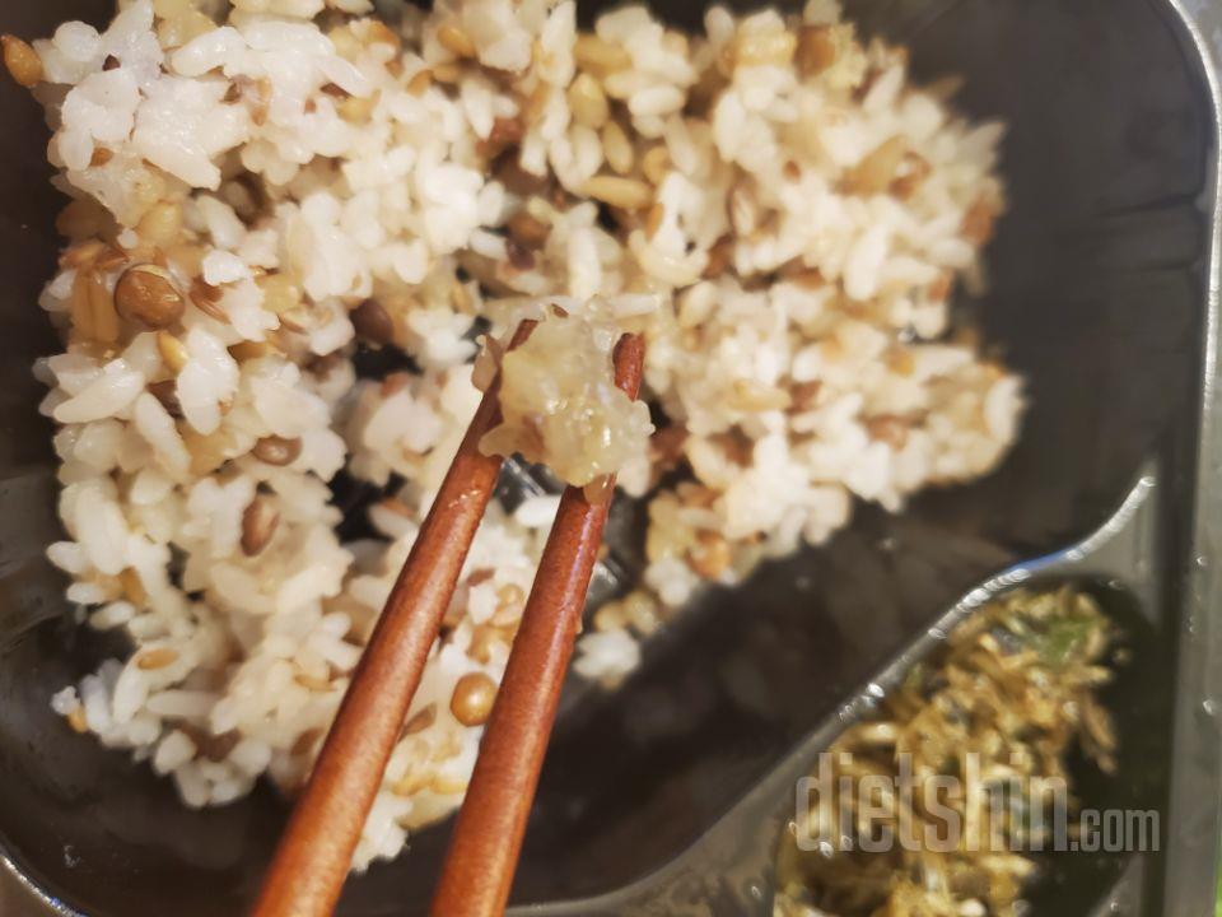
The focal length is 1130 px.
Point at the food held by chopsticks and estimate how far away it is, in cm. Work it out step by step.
Position in the image: (572, 396)
Opposite edges: (567, 302), (577, 485)
Size in the image = sqrt((577 - 567)^2 + (485 - 302)^2) = 183 px
True size: about 2.4 cm
Depth = focal length * true size / size in the image = 1130 * 2.4 / 183 = 14.8 cm
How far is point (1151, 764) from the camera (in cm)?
17.4
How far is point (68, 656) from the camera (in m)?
0.17
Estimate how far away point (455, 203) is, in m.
0.18
